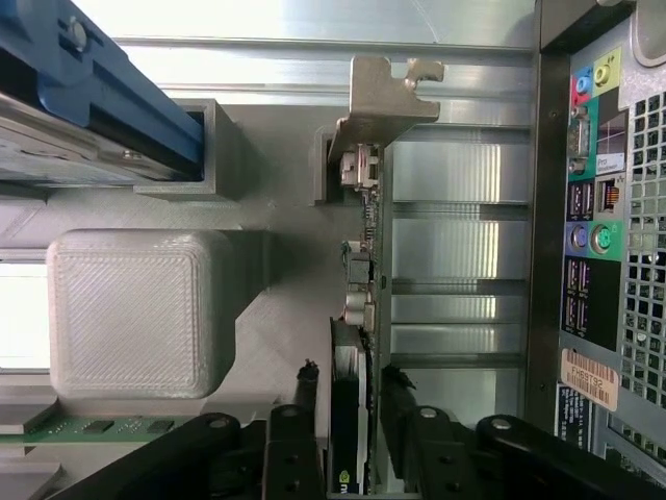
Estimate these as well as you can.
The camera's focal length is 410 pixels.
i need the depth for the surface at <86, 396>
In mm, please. 67 mm
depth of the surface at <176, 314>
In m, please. 0.065 m
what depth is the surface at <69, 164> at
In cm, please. 12.9 cm
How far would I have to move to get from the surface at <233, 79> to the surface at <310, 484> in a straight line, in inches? 7.6 in
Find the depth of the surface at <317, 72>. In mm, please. 208 mm
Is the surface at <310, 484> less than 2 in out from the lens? nope
